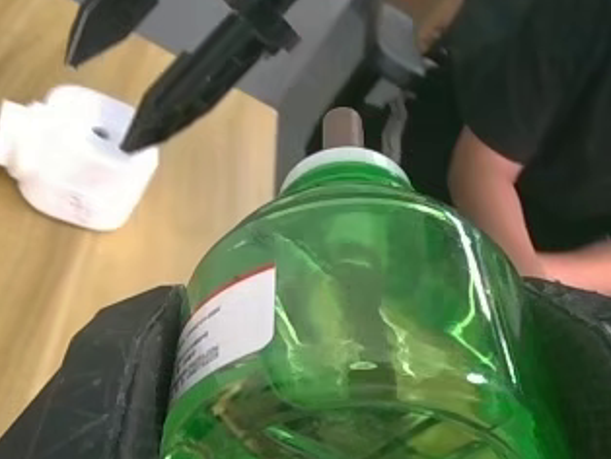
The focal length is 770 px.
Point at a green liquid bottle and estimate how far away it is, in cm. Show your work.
Position in the image: (362, 436)
Opposite edges: (166, 423), (523, 328)
Size in pixels = √((523 − 166)² + (423 − 328)²) = 369 px
Physical size ≈ 3.8 cm
Distance = focal length × physical size ÷ size in pixels = 770 × 3.8 ÷ 369 = 7.9 cm
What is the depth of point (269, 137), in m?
0.509
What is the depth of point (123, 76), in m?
0.470
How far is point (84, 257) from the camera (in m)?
0.345
